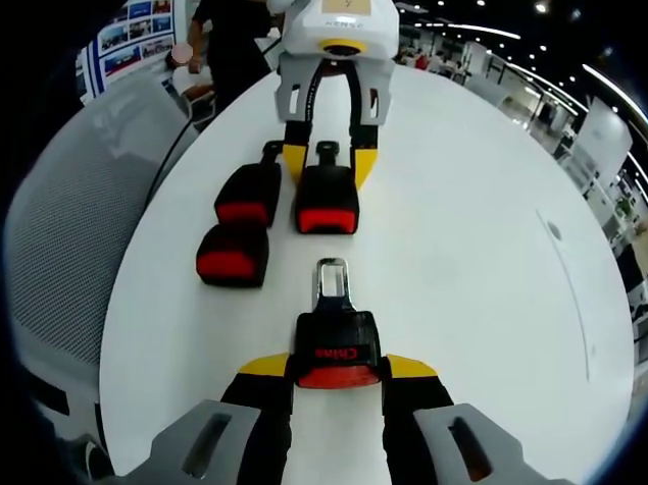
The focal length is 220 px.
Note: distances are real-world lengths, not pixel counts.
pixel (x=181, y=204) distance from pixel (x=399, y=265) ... 24.2 centimeters.
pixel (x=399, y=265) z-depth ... 17.2 centimeters.
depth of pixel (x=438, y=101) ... 48.0 centimeters.
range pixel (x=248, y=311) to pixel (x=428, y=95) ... 74.1 centimeters.
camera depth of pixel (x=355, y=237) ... 18.7 centimeters.
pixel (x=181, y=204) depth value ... 21.1 centimeters.
